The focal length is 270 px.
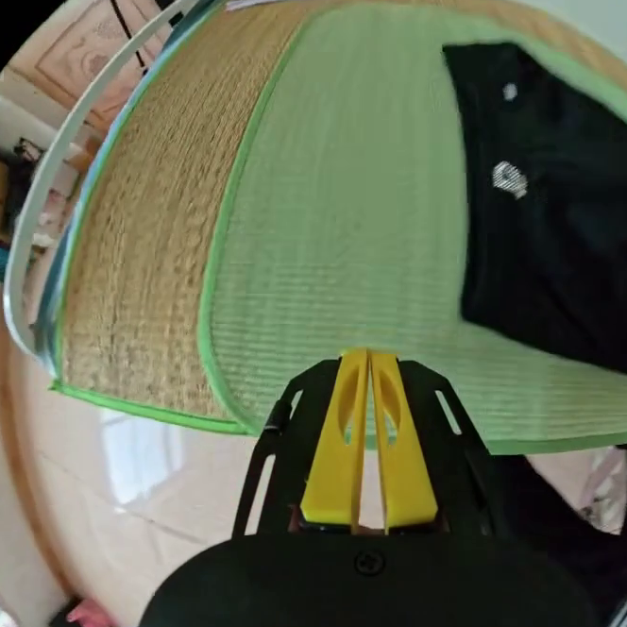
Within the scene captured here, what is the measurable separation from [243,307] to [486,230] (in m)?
0.232

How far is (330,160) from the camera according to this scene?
9.77 inches

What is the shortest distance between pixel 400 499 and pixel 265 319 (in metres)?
0.195

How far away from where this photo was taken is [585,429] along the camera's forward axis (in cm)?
15.3

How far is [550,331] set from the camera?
7.14 inches

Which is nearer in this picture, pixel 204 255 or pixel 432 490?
pixel 432 490

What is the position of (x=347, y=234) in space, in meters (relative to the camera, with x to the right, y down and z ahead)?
(0.028, -0.071, 0.233)

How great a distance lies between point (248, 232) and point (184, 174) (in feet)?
0.436

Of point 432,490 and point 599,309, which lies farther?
point 599,309

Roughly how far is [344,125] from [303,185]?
0.088 m

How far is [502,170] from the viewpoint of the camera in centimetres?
21.2

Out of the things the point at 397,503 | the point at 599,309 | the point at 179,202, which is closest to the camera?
the point at 397,503

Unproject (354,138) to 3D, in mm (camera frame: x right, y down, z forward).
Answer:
(33, -184, 248)

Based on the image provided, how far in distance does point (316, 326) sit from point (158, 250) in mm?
199

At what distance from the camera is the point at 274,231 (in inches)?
9.67

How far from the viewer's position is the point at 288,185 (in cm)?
25.1

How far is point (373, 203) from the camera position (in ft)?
0.768

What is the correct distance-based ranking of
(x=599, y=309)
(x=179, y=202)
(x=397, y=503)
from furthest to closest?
(x=179, y=202), (x=599, y=309), (x=397, y=503)

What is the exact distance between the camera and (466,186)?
0.221 metres

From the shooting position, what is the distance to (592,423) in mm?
152

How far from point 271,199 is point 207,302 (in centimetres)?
11.3

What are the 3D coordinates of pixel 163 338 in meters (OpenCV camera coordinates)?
(-0.154, 0.019, 0.255)
